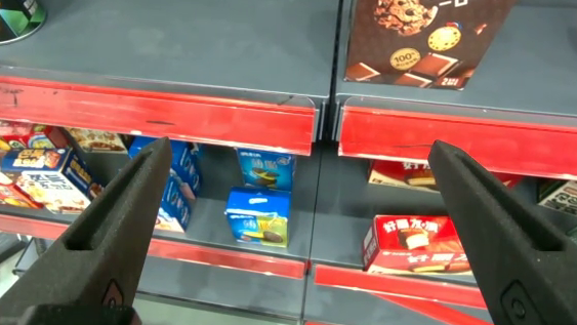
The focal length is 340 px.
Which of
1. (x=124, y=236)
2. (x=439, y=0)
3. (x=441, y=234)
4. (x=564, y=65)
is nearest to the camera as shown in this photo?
(x=124, y=236)

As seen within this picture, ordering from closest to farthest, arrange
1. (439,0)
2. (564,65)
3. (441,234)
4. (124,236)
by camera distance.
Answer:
(124,236)
(439,0)
(564,65)
(441,234)

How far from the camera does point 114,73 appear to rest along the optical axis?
285 mm

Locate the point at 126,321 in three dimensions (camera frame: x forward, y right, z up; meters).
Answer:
(0.064, -0.031, -0.031)

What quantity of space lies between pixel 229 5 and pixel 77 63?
6.09 inches

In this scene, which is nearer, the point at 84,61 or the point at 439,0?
the point at 439,0

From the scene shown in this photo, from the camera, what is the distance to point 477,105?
0.250m

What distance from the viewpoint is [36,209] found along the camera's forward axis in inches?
24.92

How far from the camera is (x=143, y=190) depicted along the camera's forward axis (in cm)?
9.6

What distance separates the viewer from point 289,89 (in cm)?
28.6

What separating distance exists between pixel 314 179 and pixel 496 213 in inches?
23.51

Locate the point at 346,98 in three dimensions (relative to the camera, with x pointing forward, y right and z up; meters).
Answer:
(0.266, 0.046, 0.050)

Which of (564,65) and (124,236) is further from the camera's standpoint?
(564,65)

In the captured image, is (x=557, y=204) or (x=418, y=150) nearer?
(x=418, y=150)

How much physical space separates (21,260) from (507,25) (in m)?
1.271

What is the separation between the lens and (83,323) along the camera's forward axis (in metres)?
0.059

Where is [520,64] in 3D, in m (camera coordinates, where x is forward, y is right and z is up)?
(0.271, 0.185, 0.079)

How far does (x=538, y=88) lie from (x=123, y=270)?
0.300m

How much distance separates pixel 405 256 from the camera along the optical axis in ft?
1.684

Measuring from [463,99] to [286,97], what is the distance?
13.7 cm

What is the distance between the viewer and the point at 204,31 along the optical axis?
31.9 cm

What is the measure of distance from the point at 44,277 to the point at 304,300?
901 mm

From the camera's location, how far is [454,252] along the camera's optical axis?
1.641 feet
